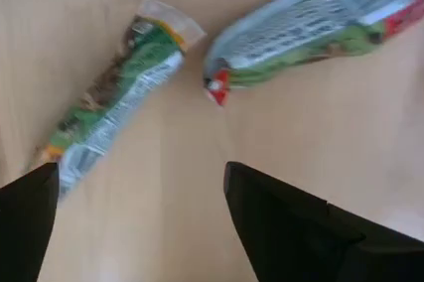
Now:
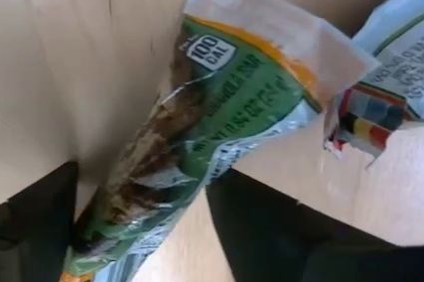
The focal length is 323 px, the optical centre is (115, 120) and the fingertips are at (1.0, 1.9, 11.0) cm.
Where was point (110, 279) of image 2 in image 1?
[73, 159]
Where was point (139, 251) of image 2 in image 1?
[92, 149]
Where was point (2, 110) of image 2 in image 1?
[42, 65]
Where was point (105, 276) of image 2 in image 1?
[70, 155]
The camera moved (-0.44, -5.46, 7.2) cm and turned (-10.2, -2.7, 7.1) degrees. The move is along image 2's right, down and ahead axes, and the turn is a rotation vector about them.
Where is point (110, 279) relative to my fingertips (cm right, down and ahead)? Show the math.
Same point in image 1: (73, 159)
Lens distortion: small
Corrected for the turn = (73, 159) rotated by (10.2, 2.7, -7.1) degrees = (90, 105)
Disparity in y = 105 - 279 = -174 px
Pixels from centre = 105 - 120 = -15 px
Depth = (focal length · move down - pixels from centre · move ahead) / disparity = (323 · (-5.46) - (-15) · 7.2) / (-174) = (-1763.58 - (-108)) / (-174) = -1655.58 / (-174) = 9.5 cm
Right of the camera = (x - centre x) · depth / focal length = (110 - 115) · 9.5 / 323 = -0.1 cm
Down from the camera = (y - centre y) · depth / focal length = (279 - 120) · 9.5 / 323 = 4.7 cm
From the fingertips = (right, down, depth) - fingertips = (-0.1, 4.7, 9.5) - (1.0, 1.9, 11.0) = (-1.1, 2.8, -1.5) cm
Between the fingers? no
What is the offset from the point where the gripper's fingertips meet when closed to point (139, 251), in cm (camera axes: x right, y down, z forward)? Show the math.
Same point in image 1: (92, 149)
Lens distortion: small
Corrected for the turn = (92, 149) rotated by (10.2, 2.7, -7.1) degrees = (107, 93)
Disparity in y = 93 - 251 = -158 px
Pixels from centre = 93 - 120 = -27 px
Depth = (focal length · move down - pixels from centre · move ahead) / disparity = (323 · (-5.46) - (-27) · 7.2) / (-158) = (-1763.58 - (-194.4)) / (-158) = -1569.18 / (-158) = 9.9 cm
Right of the camera = (x - centre x) · depth / focal length = (139 - 115) · 9.9 / 323 = 0.7 cm
Down from the camera = (y - centre y) · depth / focal length = (251 - 120) · 9.9 / 323 = 4.0 cm
From the fingertips = (right, down, depth) - fingertips = (0.7, 4.0, 9.9) - (1.0, 1.9, 11.0) = (-0.3, 2.1, -1.1) cm
Between the fingers? maybe
